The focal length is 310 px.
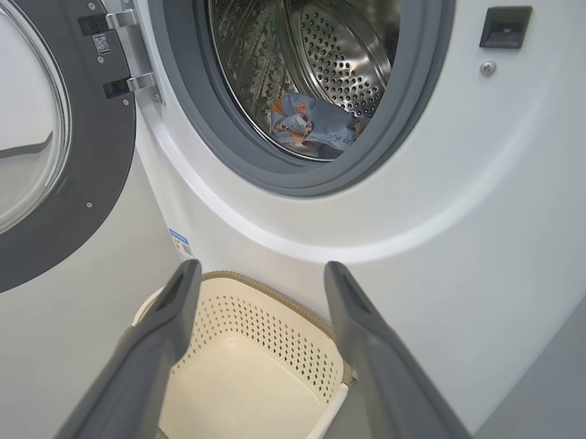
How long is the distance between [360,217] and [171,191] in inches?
13.12

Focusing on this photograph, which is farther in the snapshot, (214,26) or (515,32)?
(214,26)

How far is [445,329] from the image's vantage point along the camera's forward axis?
29.1 cm

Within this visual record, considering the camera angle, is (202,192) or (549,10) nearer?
(549,10)

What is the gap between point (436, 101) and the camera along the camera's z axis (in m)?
0.221

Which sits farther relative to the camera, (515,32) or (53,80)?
(53,80)

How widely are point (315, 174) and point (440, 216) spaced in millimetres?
120

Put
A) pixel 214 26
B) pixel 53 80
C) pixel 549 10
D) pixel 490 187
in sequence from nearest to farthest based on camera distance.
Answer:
pixel 549 10
pixel 490 187
pixel 53 80
pixel 214 26

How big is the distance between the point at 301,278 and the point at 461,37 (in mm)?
286

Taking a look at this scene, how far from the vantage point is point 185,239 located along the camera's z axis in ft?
1.865

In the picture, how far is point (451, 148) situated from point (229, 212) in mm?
292

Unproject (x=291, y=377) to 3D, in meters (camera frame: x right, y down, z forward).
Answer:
(-0.002, 0.241, 0.472)

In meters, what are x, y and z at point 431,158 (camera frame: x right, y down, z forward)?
(0.103, -0.045, 0.244)

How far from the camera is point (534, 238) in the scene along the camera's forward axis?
209 millimetres

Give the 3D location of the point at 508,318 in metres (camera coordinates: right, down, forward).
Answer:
(0.161, 0.075, 0.248)

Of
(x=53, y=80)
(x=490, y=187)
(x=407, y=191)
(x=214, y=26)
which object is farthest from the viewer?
(x=214, y=26)

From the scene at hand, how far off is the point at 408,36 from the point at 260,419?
1.562 ft

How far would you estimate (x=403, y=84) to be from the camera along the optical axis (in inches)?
8.84

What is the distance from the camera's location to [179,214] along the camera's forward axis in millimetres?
529

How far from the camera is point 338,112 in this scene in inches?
17.35

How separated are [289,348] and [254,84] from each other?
405mm

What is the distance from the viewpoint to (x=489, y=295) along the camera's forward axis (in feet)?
0.818

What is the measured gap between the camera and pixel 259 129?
446 mm
